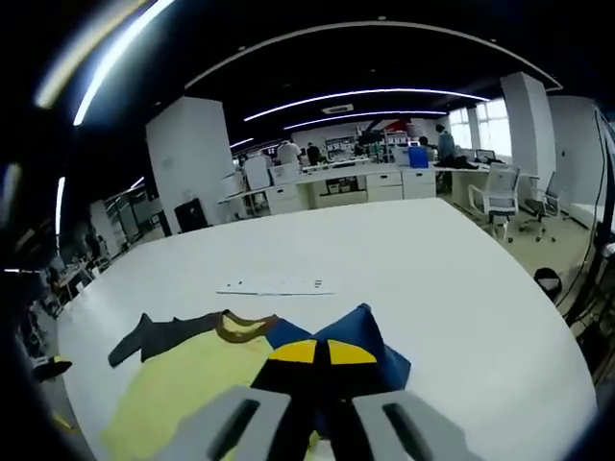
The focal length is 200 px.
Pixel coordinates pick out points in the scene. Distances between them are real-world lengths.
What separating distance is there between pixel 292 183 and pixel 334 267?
6.157 feet

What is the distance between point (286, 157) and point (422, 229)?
3.895 meters

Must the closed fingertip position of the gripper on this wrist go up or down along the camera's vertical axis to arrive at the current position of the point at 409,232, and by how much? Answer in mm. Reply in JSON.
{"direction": "up", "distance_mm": 92}

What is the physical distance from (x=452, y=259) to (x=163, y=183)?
132.32 inches

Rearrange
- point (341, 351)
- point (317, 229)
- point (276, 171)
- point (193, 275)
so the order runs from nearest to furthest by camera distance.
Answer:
point (341, 351), point (193, 275), point (317, 229), point (276, 171)

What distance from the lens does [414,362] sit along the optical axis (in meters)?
0.212

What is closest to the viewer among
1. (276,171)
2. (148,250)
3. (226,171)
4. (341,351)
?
(341,351)

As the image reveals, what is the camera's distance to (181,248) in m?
0.883

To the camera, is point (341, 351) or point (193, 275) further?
point (193, 275)

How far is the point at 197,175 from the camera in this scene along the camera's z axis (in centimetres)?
238.6

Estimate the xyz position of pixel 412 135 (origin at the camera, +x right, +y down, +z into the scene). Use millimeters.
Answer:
(2544, -2941, 4435)

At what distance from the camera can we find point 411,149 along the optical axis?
2.003 m

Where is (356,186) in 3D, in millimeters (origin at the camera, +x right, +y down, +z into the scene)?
(880, -1349, 4475)

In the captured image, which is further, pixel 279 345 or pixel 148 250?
pixel 148 250

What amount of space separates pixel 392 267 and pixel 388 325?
16.8cm

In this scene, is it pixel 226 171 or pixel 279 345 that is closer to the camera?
pixel 279 345

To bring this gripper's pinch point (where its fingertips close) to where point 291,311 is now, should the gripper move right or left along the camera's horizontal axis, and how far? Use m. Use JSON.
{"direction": "left", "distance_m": 0.059}

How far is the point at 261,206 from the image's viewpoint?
290.3 cm

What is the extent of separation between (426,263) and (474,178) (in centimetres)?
256.1

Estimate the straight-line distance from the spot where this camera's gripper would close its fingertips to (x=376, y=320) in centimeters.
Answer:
20.2

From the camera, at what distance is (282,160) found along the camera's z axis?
12.919 feet

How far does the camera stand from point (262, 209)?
292.2 centimetres

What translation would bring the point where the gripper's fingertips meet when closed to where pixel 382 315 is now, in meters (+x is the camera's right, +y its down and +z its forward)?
(0.095, 0.059, 0.178)

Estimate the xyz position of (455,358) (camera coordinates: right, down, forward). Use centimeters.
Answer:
(18.4, 15.1, 19.2)

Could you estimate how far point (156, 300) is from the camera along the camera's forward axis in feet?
1.500

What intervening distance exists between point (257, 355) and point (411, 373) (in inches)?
8.70

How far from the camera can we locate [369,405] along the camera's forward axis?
0.159 feet
